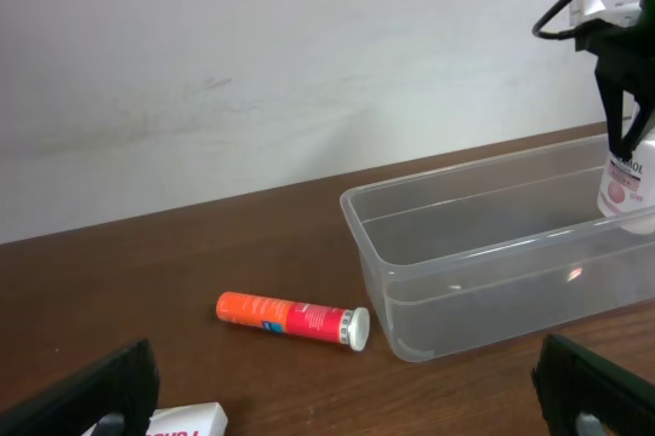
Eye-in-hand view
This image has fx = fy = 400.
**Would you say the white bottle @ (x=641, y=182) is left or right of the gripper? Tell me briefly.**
Right for the white bottle @ (x=641, y=182).

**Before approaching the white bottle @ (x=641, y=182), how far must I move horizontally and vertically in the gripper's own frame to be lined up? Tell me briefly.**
You'd move 24.6 centimetres to the right and 4.5 centimetres down.

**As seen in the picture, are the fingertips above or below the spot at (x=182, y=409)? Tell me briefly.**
The fingertips appear above the spot at (x=182, y=409) in the picture.

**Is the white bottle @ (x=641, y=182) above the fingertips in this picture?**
Yes.

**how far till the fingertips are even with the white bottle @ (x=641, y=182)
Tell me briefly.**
23.9 centimetres or so.

